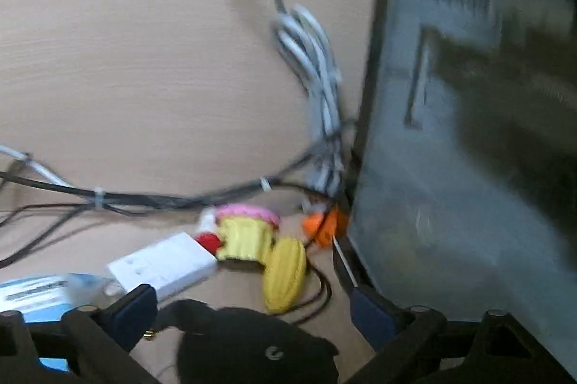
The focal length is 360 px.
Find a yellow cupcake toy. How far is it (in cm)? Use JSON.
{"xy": [247, 236], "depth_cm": 28.3}
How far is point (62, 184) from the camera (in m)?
0.30
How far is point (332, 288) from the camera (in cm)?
28.8
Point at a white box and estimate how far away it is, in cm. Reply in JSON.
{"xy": [164, 265], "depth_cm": 27.9}
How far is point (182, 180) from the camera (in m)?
0.35
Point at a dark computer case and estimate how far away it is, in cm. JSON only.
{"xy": [486, 98], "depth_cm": 13.8}
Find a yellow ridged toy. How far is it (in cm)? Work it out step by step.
Position in the image: (286, 274)
Edges: (263, 271), (305, 280)
Apparent size = √((305 - 263)² + (280 - 271)²) = 43 px
True size ≈ 3.4 cm
Distance from the camera = focal length · true size / apparent size = 360 · 3.4 / 43 = 28.5 cm
